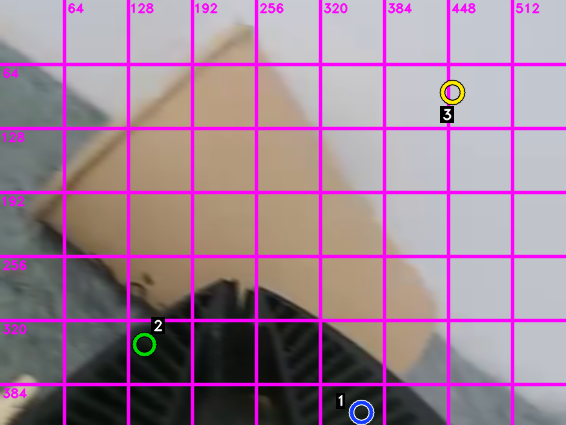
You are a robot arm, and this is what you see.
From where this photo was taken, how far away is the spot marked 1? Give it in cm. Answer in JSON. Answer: {"value_cm": 9.4}
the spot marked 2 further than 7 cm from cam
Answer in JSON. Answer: {"value": true}
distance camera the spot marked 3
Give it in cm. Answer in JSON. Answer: {"value_cm": 22.5}
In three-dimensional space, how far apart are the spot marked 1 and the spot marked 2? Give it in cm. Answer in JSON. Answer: {"value_cm": 3.5}
